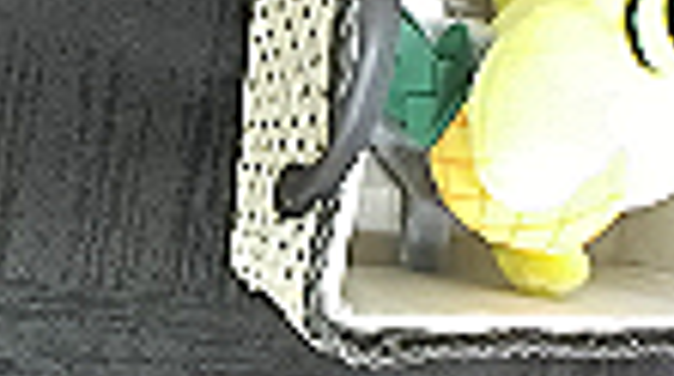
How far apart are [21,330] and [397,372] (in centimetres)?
30.0

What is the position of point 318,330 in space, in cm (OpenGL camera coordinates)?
(-0.8, -6.6, -24.8)

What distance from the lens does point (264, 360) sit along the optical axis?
1.386 ft

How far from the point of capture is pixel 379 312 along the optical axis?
0.882 ft

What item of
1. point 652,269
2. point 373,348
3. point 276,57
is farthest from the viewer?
point 652,269

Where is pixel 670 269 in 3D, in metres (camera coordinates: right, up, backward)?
(0.282, -0.070, -0.467)

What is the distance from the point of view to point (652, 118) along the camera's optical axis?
0.298m

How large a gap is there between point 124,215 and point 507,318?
25.8 centimetres

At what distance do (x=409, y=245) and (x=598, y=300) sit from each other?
13.7 cm

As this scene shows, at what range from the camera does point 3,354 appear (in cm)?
34.7

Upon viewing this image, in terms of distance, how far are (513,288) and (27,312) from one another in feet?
1.082

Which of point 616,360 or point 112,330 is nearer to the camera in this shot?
point 112,330

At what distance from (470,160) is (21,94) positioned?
0.921ft

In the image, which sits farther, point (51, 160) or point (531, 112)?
point (51, 160)

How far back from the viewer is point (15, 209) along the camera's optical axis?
34.6 cm

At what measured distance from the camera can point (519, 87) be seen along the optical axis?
0.889ft

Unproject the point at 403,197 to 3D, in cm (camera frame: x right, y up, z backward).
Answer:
(5.2, -0.8, -43.3)

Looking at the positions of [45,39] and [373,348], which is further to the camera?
[45,39]

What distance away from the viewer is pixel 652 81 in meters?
0.291

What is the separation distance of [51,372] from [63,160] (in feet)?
0.481

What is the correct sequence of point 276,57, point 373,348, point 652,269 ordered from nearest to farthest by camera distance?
point 373,348 → point 276,57 → point 652,269

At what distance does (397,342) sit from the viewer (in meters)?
0.263

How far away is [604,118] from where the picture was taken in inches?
11.01
